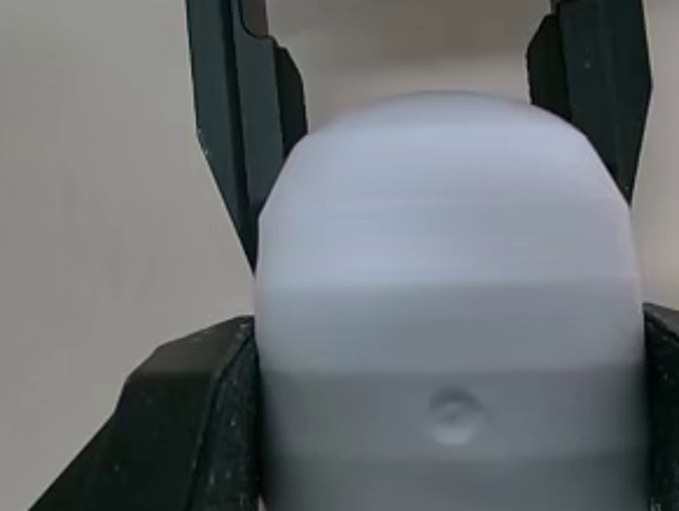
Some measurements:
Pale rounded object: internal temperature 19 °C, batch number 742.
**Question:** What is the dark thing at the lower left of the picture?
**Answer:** Part of a black gripper

**Question:** What is the distance between the camera and the point @ <451, 416>? A rough figure will do.
**Answer:** Roughly 3 inches

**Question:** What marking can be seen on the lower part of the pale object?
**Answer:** There is a small round dimple on its surface.

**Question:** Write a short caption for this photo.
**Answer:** A smooth, pale rounded object sits between the black jaws of a gripper.

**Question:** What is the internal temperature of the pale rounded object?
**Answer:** Its internal temperature is 19 °C.

**Question:** What depth would a depth sensor at the camera report for point <570, 218>? A rough figure will do.
**Answer:** Roughly 3 inches

